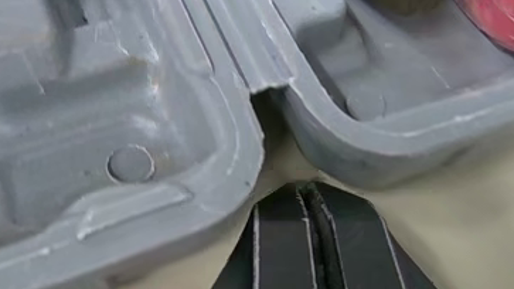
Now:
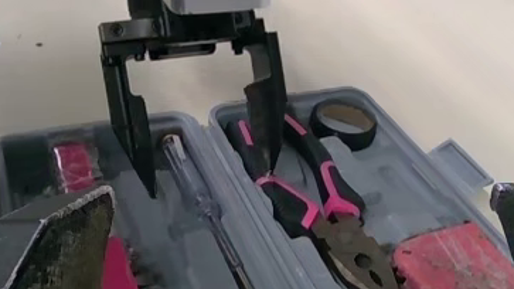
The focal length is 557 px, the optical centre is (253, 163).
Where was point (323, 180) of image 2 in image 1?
out of view
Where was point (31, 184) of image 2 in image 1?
out of view
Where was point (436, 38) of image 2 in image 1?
out of view
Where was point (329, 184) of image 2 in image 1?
out of view
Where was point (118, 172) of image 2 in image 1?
out of view
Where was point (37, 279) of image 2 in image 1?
on the gripper
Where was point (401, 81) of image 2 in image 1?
out of view
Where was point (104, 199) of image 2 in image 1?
on the gripper
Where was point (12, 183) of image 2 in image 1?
out of view
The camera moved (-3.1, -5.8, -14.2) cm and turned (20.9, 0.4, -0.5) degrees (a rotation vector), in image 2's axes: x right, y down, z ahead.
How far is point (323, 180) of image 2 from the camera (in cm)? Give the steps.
Same point in image 1: out of view, so can't triangulate
Estimated depth ≈ 30.8 cm
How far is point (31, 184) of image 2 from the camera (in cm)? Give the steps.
Same point in image 1: out of view, so can't triangulate
Estimated depth ≈ 29.8 cm
